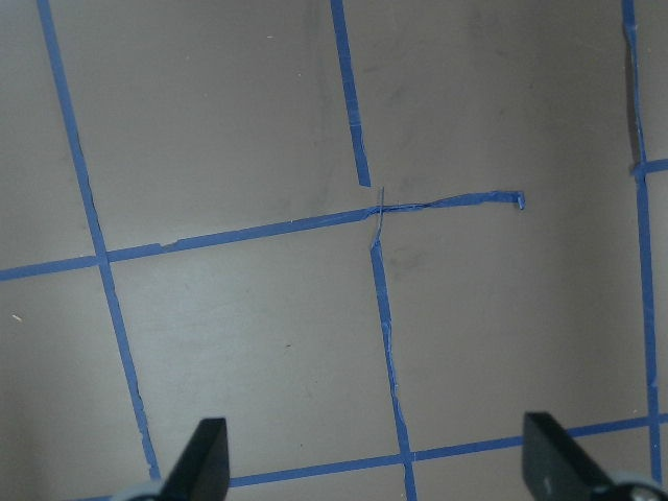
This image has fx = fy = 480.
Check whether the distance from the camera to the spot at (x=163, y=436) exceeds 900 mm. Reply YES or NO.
NO
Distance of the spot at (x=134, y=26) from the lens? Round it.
about 41 cm
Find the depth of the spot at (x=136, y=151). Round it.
about 42 cm
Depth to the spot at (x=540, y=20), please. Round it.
about 40 cm
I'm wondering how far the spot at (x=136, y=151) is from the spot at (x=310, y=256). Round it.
about 18 cm
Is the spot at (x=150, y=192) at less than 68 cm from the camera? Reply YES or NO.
YES
